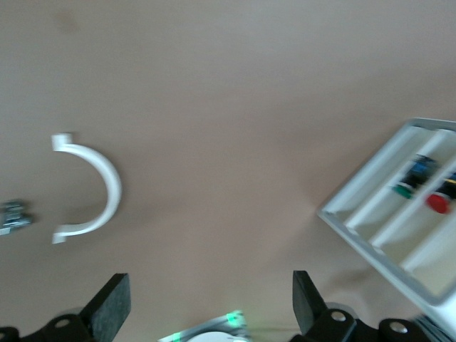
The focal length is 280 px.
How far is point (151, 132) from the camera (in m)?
0.474
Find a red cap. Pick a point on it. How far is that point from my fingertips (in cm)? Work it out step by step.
Where the fingertips would meet: at (212, 278), depth ≈ 16.4 cm
Red cap: at (437, 204), depth ≈ 43.2 cm
Ahead = object depth - fingertip depth = 43.2 - 16.4 = 26.8 cm
Right of the fingertips ≈ 33.7 cm
Down from the fingertips ≈ -1.4 cm
Total distance = sqrt(ahead^2 + right^2 + down^2) = sqrt(26.8^2 + 33.7^2 + (-1.4)^2) = 43.1 cm
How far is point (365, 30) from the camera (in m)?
0.493
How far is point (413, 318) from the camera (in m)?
0.786
